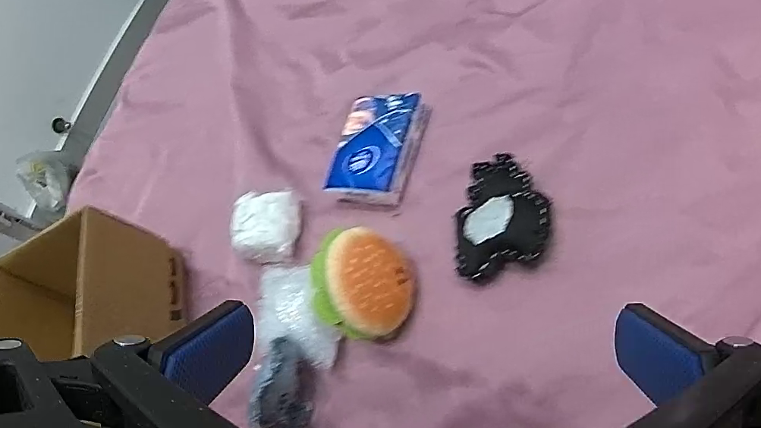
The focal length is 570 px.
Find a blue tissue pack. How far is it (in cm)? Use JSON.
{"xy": [379, 136], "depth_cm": 34.7}
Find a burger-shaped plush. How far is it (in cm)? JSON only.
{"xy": [363, 277], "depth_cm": 28.0}
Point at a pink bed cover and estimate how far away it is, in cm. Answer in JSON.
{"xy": [750, 64], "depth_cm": 28.3}
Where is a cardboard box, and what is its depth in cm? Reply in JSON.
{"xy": [93, 280], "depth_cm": 29.4}
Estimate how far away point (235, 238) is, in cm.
34.1
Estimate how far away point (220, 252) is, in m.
0.376
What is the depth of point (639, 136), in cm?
29.3
